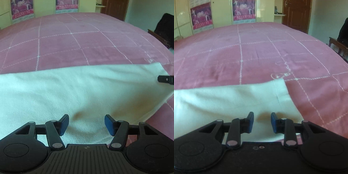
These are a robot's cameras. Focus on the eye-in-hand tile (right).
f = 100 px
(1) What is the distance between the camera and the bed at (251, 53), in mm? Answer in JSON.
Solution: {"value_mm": 357}
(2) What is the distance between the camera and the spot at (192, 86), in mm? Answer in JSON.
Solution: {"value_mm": 246}
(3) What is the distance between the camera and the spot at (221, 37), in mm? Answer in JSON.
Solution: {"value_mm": 547}
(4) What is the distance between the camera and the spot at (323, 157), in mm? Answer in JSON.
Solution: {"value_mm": 36}
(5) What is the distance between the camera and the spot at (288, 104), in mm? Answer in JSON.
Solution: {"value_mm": 170}
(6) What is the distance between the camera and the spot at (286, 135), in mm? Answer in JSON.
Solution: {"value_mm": 66}
